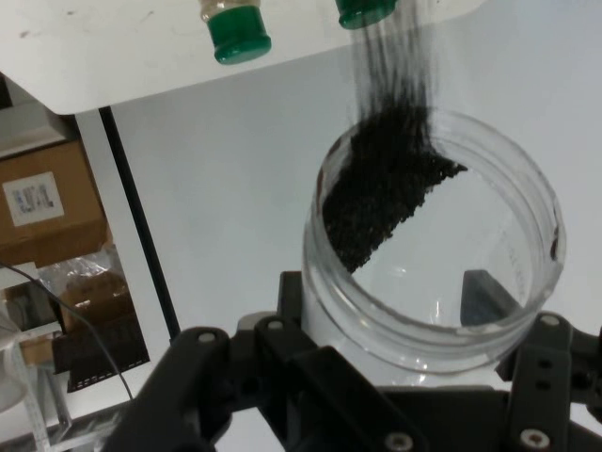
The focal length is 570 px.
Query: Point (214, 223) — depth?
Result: 108 centimetres
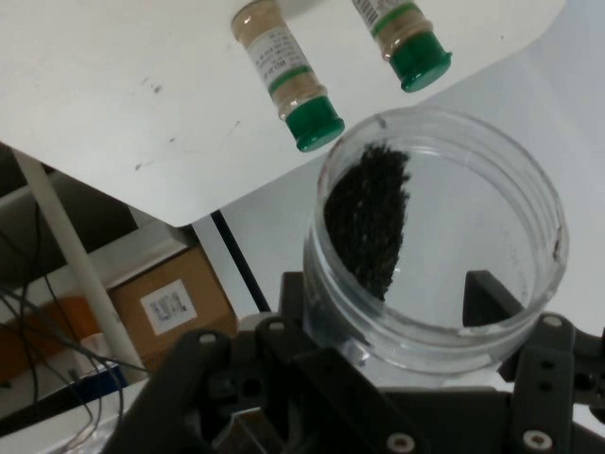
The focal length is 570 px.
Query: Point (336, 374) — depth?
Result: 11 centimetres
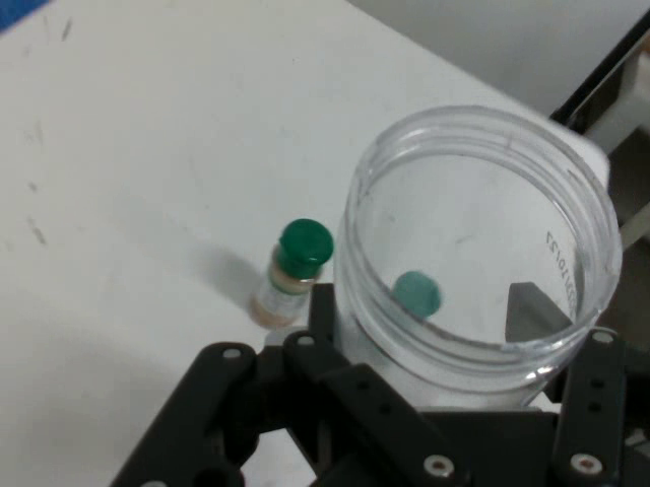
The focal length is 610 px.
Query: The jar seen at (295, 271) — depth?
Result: 41 centimetres
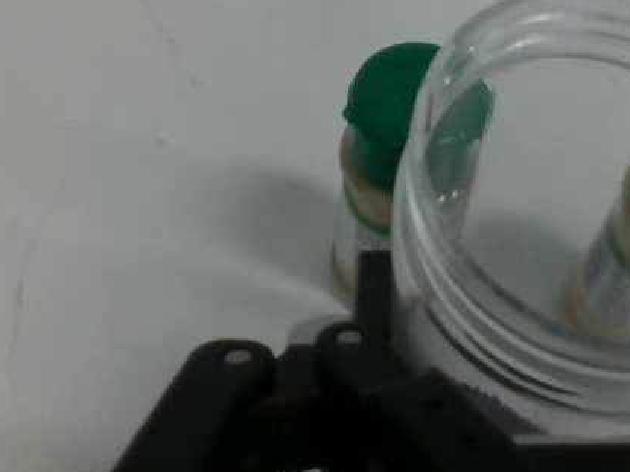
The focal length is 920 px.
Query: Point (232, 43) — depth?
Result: 37 centimetres
